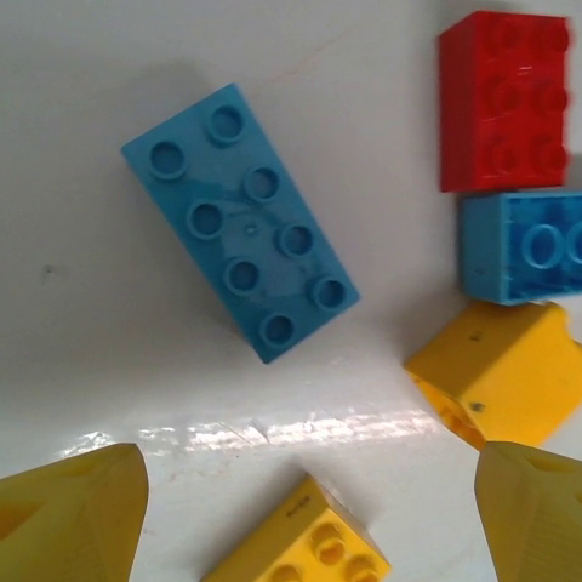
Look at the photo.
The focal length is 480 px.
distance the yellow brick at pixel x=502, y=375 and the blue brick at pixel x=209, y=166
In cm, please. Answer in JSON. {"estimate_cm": 9.4}
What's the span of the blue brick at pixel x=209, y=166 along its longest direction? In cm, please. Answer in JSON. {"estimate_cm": 6.2}
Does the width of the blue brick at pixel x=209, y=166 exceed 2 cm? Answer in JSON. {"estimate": true}
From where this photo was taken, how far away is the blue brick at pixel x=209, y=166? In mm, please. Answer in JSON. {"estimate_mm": 112}
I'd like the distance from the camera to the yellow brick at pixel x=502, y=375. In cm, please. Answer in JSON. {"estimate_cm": 12.9}
